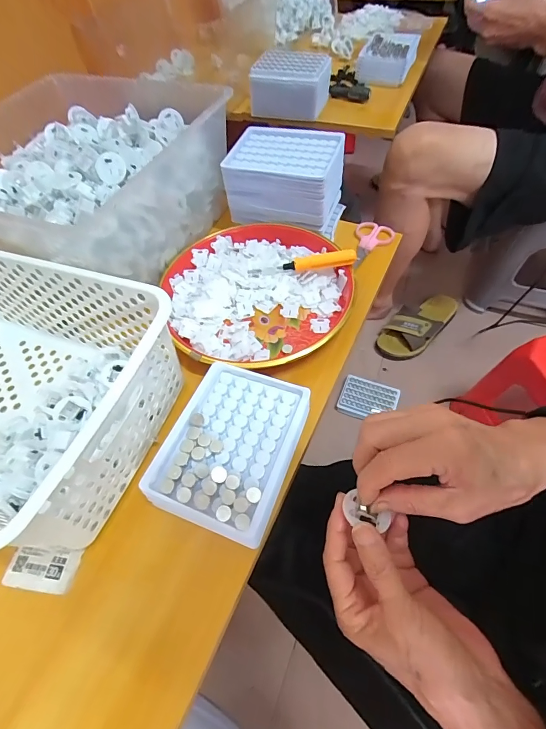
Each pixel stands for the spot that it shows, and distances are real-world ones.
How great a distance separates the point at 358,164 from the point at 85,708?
1641 millimetres

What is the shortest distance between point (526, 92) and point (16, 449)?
1.22m

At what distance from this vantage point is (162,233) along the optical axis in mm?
418

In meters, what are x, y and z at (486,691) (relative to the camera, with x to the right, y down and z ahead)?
(0.115, 0.177, 0.199)

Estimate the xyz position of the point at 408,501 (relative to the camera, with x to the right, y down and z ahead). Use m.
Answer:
(0.089, 0.090, 0.241)

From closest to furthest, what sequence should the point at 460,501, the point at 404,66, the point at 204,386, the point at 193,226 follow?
the point at 460,501 < the point at 204,386 < the point at 193,226 < the point at 404,66

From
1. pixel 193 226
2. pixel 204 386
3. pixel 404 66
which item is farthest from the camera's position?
pixel 404 66

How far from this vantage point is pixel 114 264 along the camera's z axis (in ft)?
1.26

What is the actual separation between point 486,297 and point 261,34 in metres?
0.82

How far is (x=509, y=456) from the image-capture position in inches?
9.03

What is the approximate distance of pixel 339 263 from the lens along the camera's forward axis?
41.8cm

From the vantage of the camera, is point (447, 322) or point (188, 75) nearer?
point (188, 75)

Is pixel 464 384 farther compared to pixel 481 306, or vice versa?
pixel 481 306

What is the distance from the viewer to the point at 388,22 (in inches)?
33.87

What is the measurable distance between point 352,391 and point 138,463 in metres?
0.65

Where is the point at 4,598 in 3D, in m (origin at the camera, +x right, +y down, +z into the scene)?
(-0.206, 0.180, 0.283)

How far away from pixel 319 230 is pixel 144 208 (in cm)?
21.2

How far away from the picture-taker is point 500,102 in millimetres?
891

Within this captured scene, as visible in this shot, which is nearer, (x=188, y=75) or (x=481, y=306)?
(x=188, y=75)

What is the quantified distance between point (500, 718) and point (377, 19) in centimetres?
119.4

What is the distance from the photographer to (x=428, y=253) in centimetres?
117.6

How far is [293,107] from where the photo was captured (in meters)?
0.67

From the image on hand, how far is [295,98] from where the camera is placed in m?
0.65
